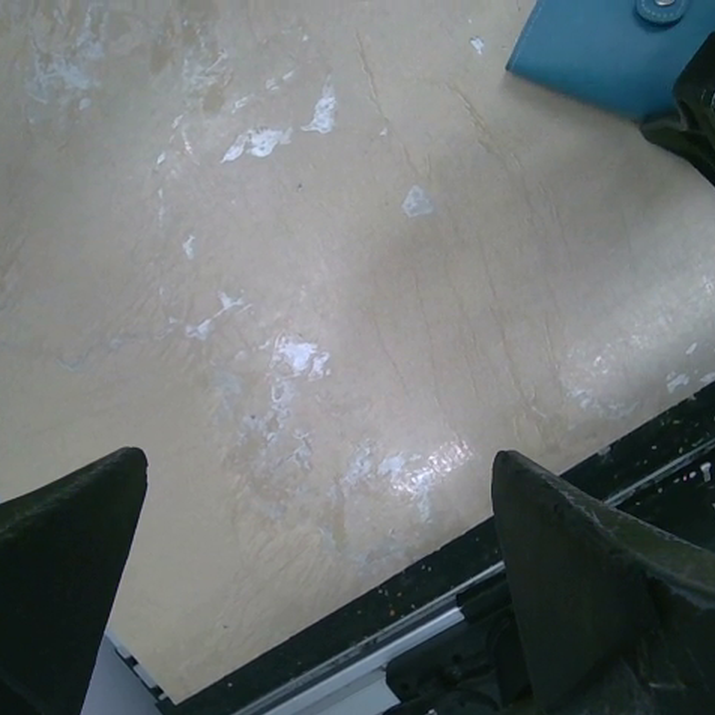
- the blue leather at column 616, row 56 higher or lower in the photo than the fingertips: higher
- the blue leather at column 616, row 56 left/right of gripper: right
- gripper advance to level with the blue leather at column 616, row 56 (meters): 0.219
